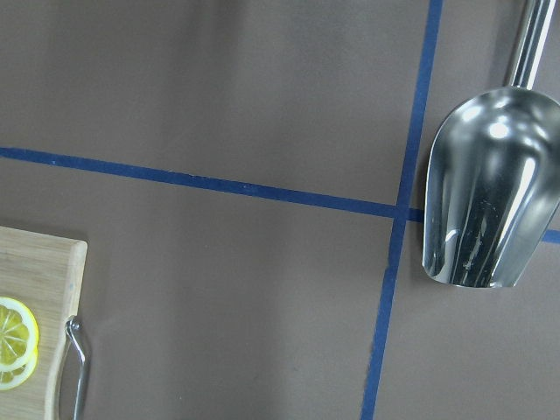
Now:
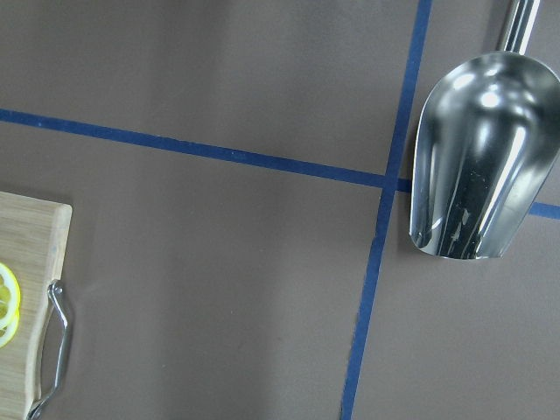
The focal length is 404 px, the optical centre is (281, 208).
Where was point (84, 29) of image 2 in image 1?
[95, 68]
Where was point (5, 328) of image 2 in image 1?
[24, 366]
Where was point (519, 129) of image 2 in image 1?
[528, 159]
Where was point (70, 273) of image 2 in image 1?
[86, 308]
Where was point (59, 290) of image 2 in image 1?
[77, 325]
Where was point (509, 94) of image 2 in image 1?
[518, 126]
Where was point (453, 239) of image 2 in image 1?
[466, 267]
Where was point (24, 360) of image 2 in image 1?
[44, 397]
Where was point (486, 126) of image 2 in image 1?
[495, 156]
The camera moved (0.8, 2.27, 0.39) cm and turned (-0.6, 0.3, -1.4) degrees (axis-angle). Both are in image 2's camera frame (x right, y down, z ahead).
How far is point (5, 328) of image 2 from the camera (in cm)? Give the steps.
In image 1: (24, 366)
Lens distortion: small
Corrected for the turn = (24, 366) rotated by (0.6, -0.3, 1.4) degrees = (18, 355)
Shift in y = 355 - 328 = 27 px
Pixels from centre = 355 - 208 = 147 px
Depth = (focal length * move down - pixels from centre * move ahead) / shift = (404 * 2.27 - 147 * 0.39) / 27 = (917.08 - 57.33) / 27 = 859.75 / 27 = 31.8 cm
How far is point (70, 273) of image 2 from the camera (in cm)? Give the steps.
In image 1: (86, 308)
Lens distortion: small
Corrected for the turn = (86, 308) rotated by (0.6, -0.3, 1.4) degrees = (82, 299)
Shift in y = 299 - 273 = 26 px
Pixels from centre = 299 - 208 = 91 px
Depth = (focal length * move down - pixels from centre * move ahead) / shift = (404 * 2.27 - 91 * 0.39) / 26 = (917.08 - 35.49) / 26 = 881.59 / 26 = 33.9 cm
